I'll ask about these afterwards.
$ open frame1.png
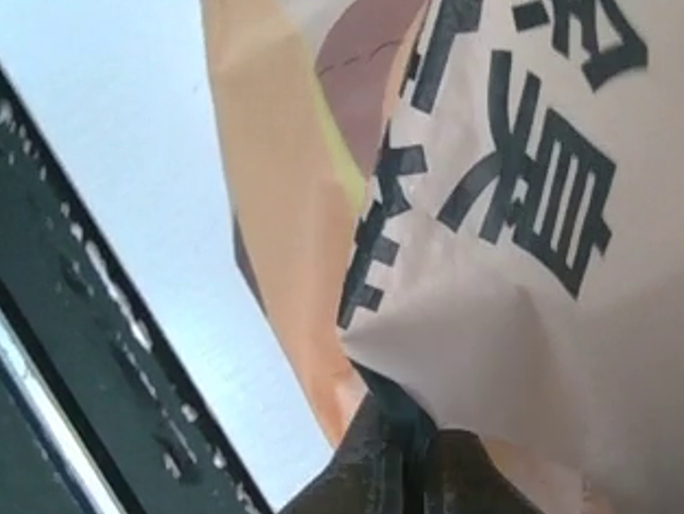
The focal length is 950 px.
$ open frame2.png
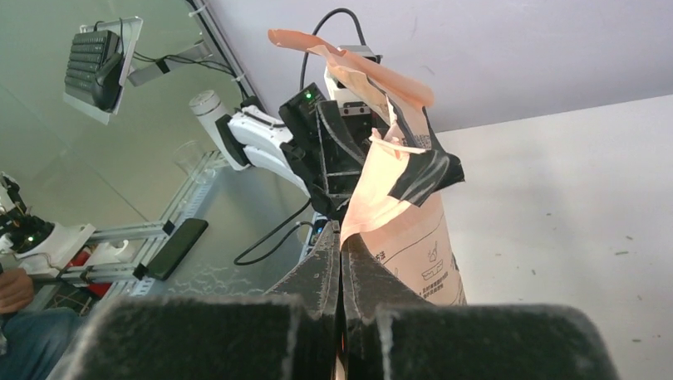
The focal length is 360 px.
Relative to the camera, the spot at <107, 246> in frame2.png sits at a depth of ninety centimetres.
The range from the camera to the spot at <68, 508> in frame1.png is thirty-four centimetres.
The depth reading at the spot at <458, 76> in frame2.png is seventy-five centimetres.
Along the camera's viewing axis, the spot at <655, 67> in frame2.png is sixty-five centimetres out.
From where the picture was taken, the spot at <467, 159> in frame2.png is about sixty-nine centimetres away.
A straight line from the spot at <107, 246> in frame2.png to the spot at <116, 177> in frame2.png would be thirty-nine centimetres long.
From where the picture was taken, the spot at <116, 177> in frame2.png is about one hundred twenty-one centimetres away.
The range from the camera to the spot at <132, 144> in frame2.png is one hundred ten centimetres.
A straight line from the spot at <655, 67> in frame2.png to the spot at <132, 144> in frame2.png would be one hundred thirty-one centimetres long.
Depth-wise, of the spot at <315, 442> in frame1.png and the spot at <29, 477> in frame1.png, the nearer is the spot at <315, 442> in frame1.png.
